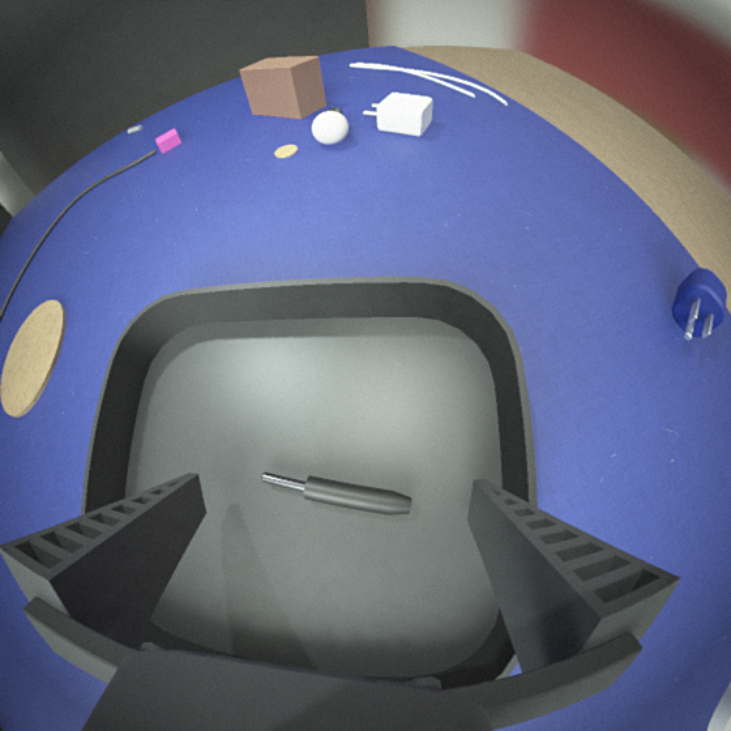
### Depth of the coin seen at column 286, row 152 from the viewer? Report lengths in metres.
Around 0.21 m.

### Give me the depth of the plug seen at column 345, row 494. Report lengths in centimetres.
It's roughly 11 cm from the lens.

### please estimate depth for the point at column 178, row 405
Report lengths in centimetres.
Close to 13 cm.

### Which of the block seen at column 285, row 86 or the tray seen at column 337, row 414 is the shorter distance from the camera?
The nearer one is the tray.

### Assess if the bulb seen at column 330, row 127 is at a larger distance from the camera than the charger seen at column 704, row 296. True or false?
true

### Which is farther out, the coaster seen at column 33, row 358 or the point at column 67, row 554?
The coaster seen at column 33, row 358 is deeper.

